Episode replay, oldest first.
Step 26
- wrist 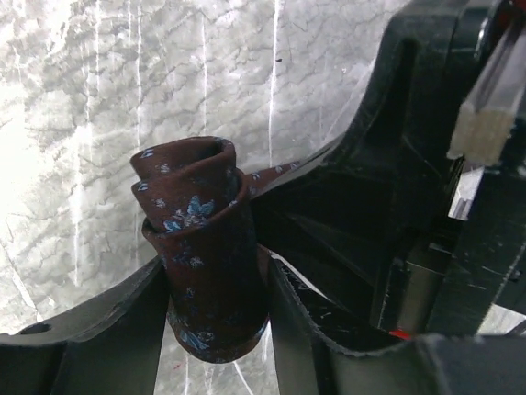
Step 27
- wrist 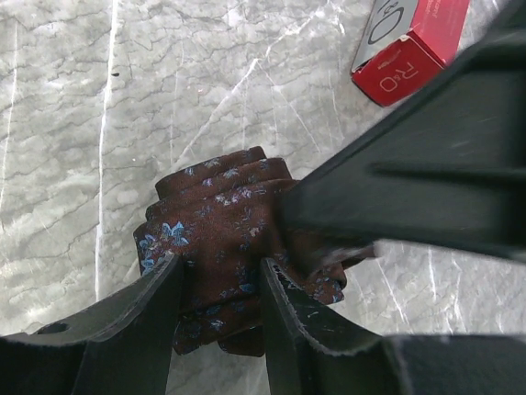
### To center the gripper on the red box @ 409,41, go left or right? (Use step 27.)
Right.

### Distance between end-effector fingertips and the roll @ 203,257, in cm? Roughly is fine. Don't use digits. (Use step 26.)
Three centimetres.

